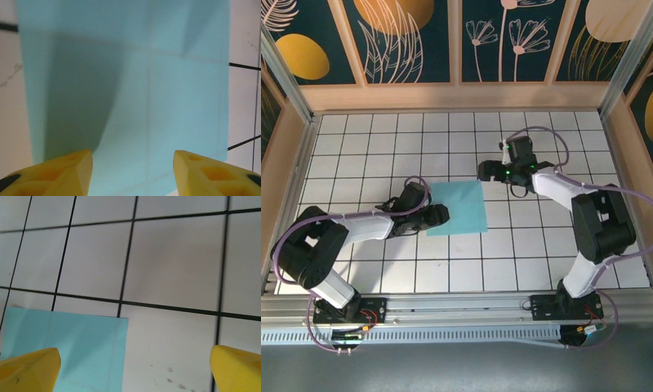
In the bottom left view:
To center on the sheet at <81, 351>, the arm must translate left.
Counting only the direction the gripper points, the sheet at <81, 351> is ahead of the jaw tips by 0.073 m.
